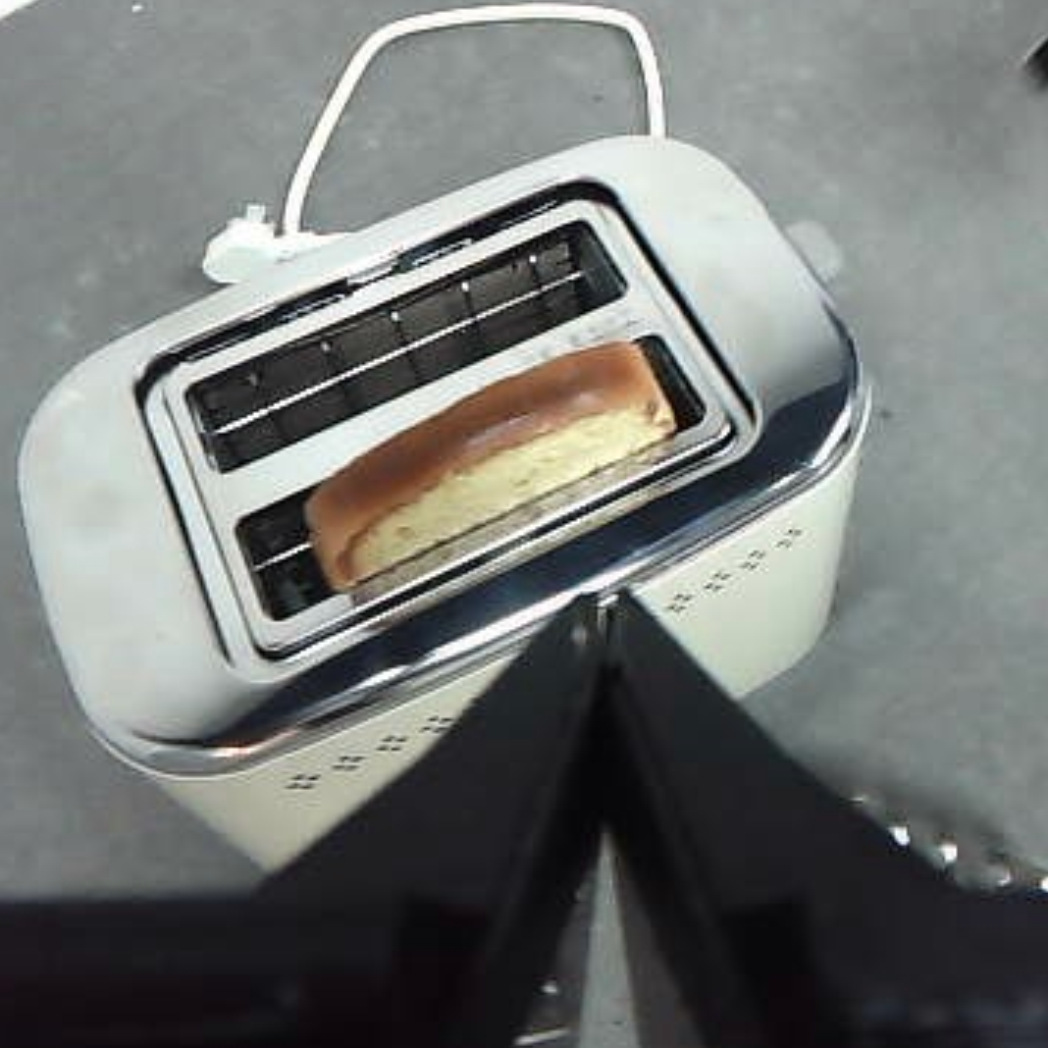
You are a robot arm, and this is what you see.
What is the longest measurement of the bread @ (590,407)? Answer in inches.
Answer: 3.9 inches
